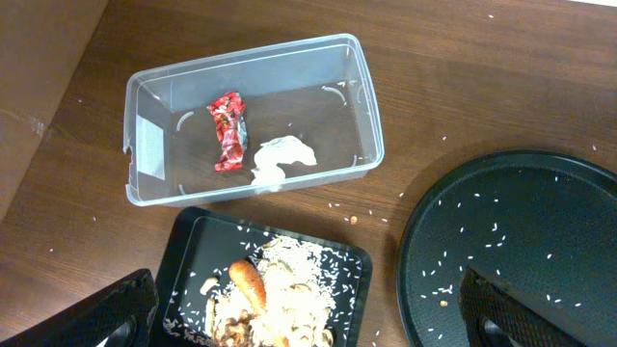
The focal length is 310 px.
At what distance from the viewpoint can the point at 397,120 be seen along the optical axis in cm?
48.0

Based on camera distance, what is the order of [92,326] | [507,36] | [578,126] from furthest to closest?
[507,36] > [578,126] > [92,326]

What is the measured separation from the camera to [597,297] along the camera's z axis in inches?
15.48

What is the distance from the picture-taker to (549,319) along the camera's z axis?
0.206 ft

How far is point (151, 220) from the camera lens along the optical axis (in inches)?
18.54

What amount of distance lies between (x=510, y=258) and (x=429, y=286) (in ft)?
0.375

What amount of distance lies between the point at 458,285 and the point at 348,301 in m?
0.146

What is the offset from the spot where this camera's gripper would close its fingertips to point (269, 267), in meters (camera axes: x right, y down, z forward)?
(-0.054, 0.094, 0.335)

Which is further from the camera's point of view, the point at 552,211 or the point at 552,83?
the point at 552,83

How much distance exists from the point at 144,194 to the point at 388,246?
12.88 inches

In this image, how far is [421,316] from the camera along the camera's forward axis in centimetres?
40.4

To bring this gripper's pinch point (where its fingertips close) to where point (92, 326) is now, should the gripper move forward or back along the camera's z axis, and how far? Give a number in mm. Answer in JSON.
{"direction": "back", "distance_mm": 27}

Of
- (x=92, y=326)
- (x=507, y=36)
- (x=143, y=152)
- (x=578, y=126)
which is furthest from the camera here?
(x=507, y=36)

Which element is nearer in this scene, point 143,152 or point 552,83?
point 143,152

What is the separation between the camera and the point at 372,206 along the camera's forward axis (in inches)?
17.69

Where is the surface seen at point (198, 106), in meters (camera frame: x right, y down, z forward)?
(-0.180, -0.110, 0.506)

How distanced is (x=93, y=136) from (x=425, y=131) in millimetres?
535

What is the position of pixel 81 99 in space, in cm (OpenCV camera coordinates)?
(-39.5, -12.9, 53.6)

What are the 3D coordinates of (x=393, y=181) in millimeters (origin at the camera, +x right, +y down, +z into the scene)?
(123, 10, 456)

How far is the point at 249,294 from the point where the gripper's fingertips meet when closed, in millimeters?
341

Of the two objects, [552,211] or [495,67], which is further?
[495,67]

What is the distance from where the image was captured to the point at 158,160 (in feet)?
1.479

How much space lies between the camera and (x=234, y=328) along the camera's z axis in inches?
15.84

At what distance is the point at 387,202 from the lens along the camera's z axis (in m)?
0.449

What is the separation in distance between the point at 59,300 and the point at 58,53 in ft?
1.301

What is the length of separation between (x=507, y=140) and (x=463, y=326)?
0.885 feet

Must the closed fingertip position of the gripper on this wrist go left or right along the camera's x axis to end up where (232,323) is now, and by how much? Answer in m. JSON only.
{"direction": "left", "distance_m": 0.100}
